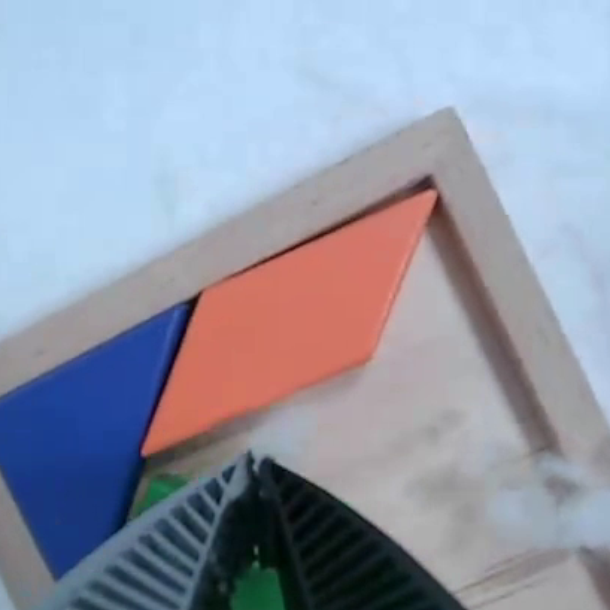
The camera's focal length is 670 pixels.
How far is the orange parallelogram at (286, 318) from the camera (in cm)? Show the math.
Real span ~ 2.8 cm
Edges: (261, 263), (317, 384)
Apparent span = sqrt((317 - 261)**2 + (384 - 263)**2) = 133 px
Depth = focal length * real span / apparent span = 670 * 2.8 / 133 = 14.1 cm
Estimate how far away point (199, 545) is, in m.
0.102
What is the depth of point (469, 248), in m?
0.138
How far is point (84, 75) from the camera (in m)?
0.142
